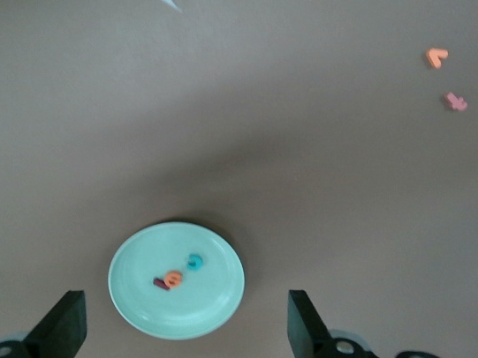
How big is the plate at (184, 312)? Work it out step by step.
Physical size ≈ 19.7 cm
Edges: (109, 280), (244, 280)
Apparent size = 244 − 109 = 135 px
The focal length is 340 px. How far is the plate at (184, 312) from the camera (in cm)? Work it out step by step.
Distance from the camera = focal length × physical size ÷ apparent size = 340 × 19.7 ÷ 135 = 49.6 cm
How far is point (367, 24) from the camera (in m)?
0.431
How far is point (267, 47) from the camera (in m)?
0.433
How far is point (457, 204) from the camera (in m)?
0.512
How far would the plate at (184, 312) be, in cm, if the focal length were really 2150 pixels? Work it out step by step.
Distance from the camera = focal length × physical size ÷ apparent size = 2150 × 19.7 ÷ 135 = 313.7 cm
